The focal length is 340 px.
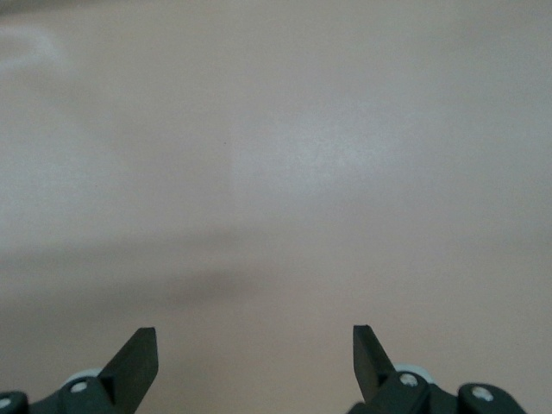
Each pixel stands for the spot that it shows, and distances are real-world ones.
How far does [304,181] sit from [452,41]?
14.57 inches

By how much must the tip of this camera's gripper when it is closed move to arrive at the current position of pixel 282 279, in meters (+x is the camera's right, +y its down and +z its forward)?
(0.019, 0.074, 0.461)

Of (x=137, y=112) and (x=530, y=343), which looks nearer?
(x=137, y=112)

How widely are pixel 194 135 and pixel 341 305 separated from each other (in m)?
0.42

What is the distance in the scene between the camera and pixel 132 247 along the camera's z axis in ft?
2.01

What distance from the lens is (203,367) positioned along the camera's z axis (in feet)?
2.08

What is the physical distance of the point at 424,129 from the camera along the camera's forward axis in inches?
24.08

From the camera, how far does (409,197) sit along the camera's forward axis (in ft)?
2.04

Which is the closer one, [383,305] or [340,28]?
[340,28]

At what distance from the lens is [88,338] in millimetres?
623

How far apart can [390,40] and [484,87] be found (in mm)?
194

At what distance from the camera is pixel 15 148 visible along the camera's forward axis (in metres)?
0.59

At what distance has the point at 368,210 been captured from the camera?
0.62 meters

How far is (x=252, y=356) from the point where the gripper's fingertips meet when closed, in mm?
522

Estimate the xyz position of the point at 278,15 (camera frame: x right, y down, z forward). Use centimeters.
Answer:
(0.0, -34.3, 59.1)

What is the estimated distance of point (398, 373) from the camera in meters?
0.11

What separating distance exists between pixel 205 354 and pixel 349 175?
1.421ft

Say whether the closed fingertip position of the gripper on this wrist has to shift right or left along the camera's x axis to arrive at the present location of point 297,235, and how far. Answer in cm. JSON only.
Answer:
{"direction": "right", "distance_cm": 4.7}

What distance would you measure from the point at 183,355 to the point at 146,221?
0.26 m

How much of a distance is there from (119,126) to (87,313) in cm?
35.3

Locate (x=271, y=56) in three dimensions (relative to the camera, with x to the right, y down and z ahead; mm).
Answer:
(-12, -272, 596)

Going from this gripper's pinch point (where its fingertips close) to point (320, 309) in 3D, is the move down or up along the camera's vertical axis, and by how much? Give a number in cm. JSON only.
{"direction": "down", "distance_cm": 13.1}

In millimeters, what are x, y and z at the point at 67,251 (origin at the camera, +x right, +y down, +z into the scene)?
(-388, 79, 611)

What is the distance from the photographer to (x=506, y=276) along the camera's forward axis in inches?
24.99
